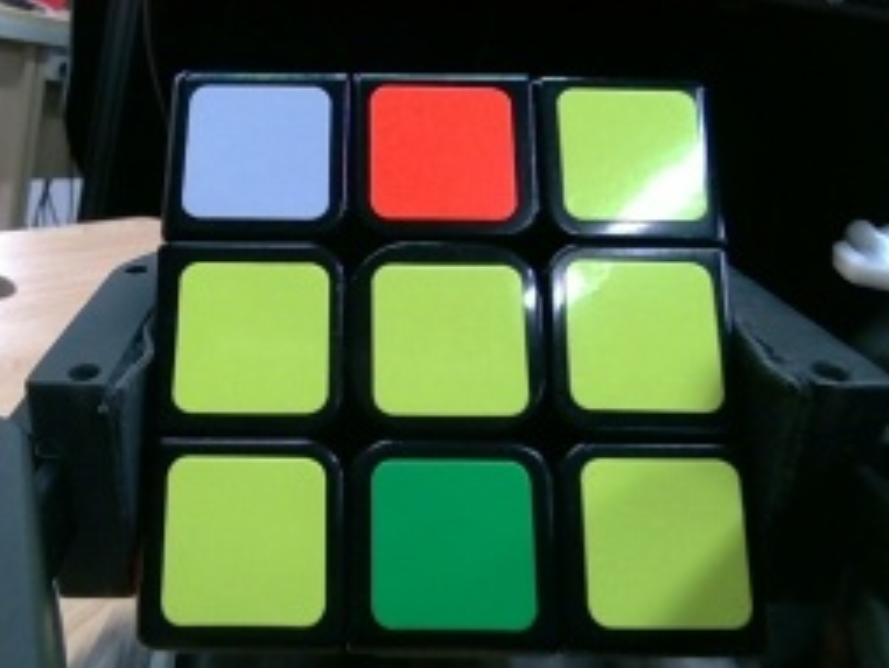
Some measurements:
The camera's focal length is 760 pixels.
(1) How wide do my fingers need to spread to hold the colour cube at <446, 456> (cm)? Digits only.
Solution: 5.6
